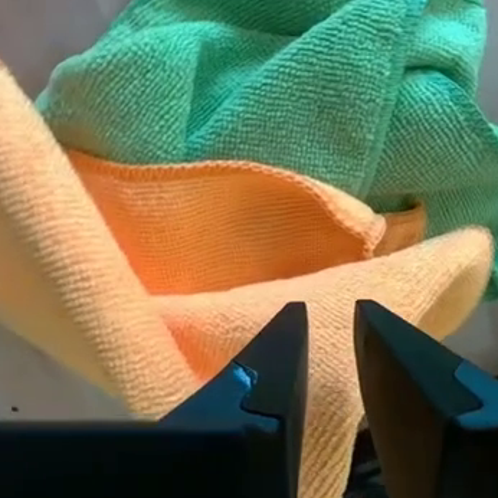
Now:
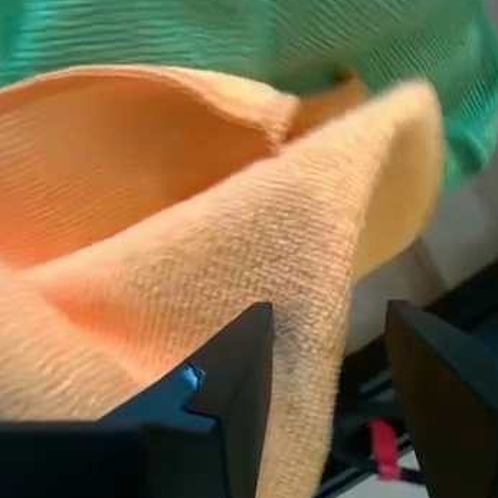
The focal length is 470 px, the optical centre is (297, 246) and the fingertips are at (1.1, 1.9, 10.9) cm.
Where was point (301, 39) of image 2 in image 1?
[396, 174]
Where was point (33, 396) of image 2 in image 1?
[159, 396]
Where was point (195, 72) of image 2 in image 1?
[320, 183]
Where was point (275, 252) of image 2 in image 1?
[344, 323]
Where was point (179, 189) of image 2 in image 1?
[283, 269]
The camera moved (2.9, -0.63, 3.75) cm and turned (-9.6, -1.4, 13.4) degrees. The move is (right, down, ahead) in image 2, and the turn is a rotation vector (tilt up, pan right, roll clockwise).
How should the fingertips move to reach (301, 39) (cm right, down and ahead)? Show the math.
In image 1: (396, 174)
Lens distortion: small
Without the rotation = (396, 174) rotated by (9.6, 1.4, -13.4) degrees = (383, 67)
Shift in x = 383 - 301 = 82 px
Pixels from centre = 383 - 297 = 86 px
Depth = (focal length * move right - pixels from centre * move ahead) / shift = (470 * 2.9 - 86 * 3.75) / 82 = (1363 - 322.5) / 82 = 1040.5 / 82 = 12.7 cm
Right of the camera = (x - centre x) * depth / focal length = (301 - 297) * 12.7 / 470 = 0.1 cm
Down from the camera = (y - centre y) * depth / focal length = (39 - 246) * 12.7 / 470 = -5.6 cm
From the fingertips = (right, down, depth) - fingertips = (0.1, -5.6, 12.7) - (1.1, 1.9, 10.9) = (-1.0, -7.5, 1.8) cm
Is that point where the fingertips would close? no
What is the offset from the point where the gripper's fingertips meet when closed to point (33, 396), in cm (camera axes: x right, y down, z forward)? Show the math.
In image 1: (159, 396)
Lens distortion: small
Without the rotation = (159, 396) rotated by (9.6, 1.4, -13.4) degrees = (205, 338)
Shift in x = 205 - 33 = 172 px
Pixels from centre = 205 - 297 = -92 px
Depth = (focal length * move right - pixels from centre * move ahead) / shift = (470 * 2.9 - (-92) * 3.75) / 172 = (1363 - (-345)) / 172 = 1708 / 172 = 9.9 cm
Right of the camera = (x - centre x) * depth / focal length = (33 - 297) * 9.9 / 470 = -5.6 cm
Down from the camera = (y - centre y) * depth / focal length = (396 - 246) * 9.9 / 470 = 3.2 cm
From the fingertips = (right, down, depth) - fingertips = (-5.6, 3.2, 9.9) - (1.1, 1.9, 10.9) = (-6.7, 1.3, -1.0) cm
Is that point where the fingertips would close? no
